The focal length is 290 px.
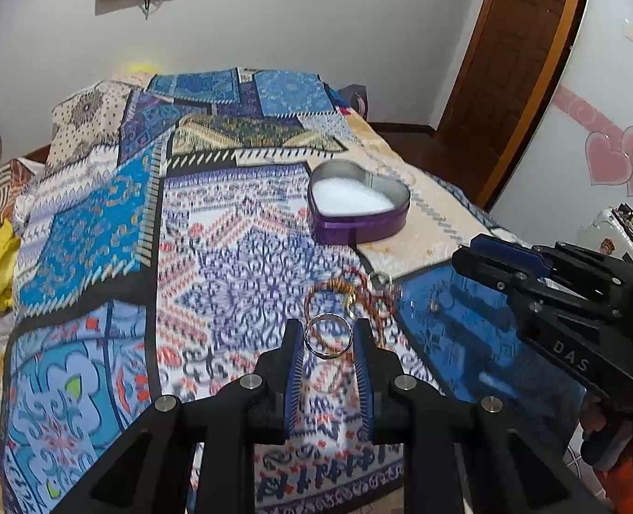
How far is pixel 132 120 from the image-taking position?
401mm

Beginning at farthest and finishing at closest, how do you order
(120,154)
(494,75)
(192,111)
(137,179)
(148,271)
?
(494,75), (192,111), (120,154), (137,179), (148,271)

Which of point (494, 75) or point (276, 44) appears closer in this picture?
point (276, 44)

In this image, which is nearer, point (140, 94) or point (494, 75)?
point (140, 94)

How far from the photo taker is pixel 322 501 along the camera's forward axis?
100mm

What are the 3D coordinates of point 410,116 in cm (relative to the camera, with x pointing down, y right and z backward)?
(-108.3, 71.3, -191.1)

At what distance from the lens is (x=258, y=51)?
1.15m

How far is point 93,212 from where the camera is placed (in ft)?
0.80

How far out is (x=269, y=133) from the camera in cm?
36.0

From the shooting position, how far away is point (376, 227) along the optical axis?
0.795ft

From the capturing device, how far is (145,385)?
123mm

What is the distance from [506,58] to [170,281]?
6.991 feet

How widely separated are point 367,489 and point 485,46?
2.28 metres

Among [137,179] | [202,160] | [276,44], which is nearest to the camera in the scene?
[137,179]

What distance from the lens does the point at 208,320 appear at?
175 millimetres

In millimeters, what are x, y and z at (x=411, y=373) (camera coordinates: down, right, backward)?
(76, 61, -166)

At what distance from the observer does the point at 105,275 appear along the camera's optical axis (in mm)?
168

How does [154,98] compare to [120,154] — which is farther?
[154,98]

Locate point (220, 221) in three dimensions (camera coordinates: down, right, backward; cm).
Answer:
(-3.3, -9.0, -25.6)

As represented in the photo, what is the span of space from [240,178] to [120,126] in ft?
1.14

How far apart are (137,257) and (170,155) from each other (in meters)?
0.17

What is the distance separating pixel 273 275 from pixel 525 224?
1.24m

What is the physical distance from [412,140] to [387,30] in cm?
88.5
